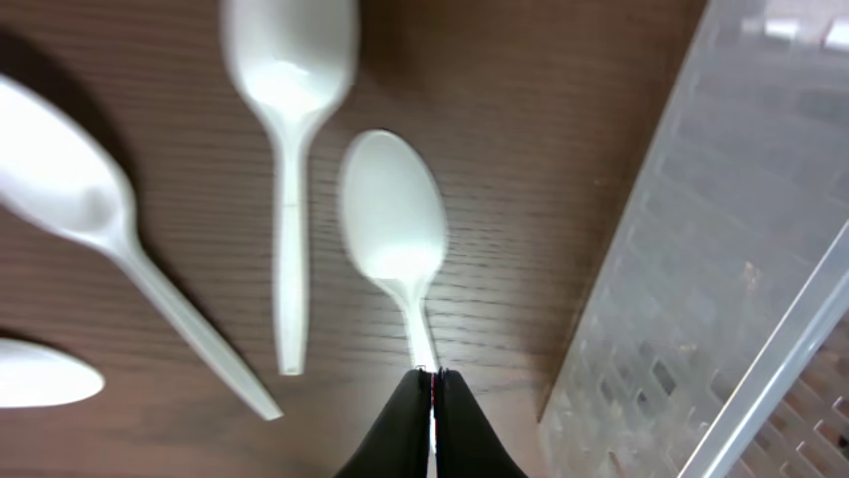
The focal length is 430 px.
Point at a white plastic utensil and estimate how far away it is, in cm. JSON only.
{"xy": [390, 201], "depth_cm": 15.6}
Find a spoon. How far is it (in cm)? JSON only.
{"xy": [66, 191], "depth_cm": 13.8}
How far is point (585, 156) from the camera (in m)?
0.156
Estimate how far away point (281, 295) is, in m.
0.171
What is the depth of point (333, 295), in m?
0.174
